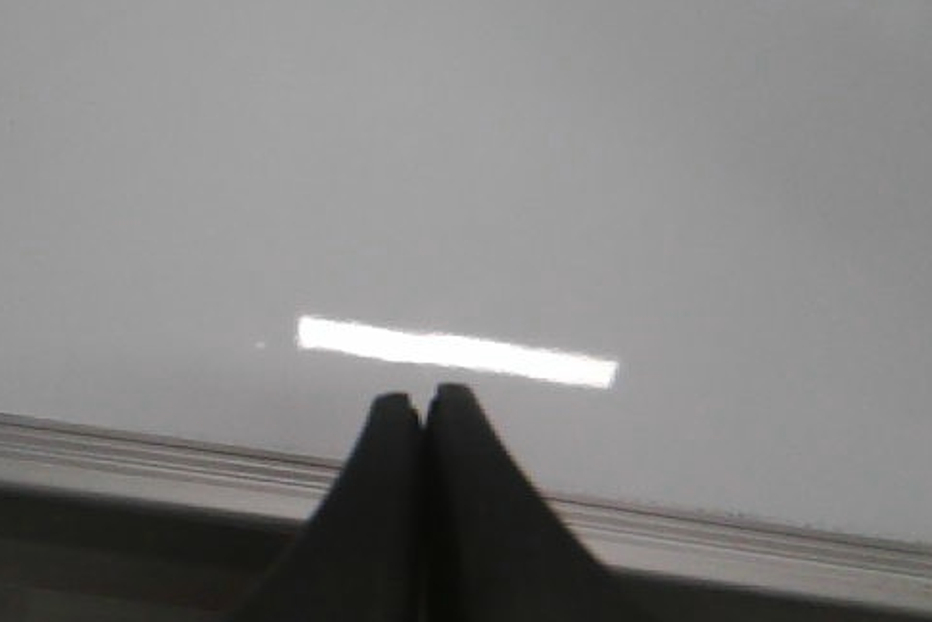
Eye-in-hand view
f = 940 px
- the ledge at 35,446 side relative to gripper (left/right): Left
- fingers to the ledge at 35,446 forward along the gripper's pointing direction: 0.121 m
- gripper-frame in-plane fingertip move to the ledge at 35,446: Left 0.105 m, down 0.081 m
